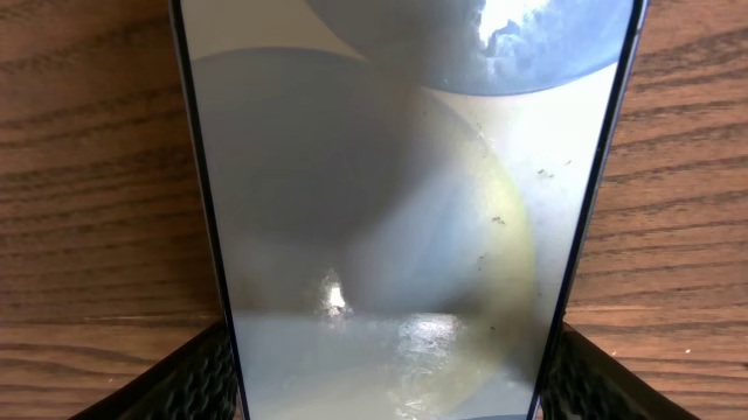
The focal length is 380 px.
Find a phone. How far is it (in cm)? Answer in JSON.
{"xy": [403, 118], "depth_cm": 6.5}
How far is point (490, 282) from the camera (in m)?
0.077
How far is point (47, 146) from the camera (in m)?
0.077
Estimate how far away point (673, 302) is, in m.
0.091
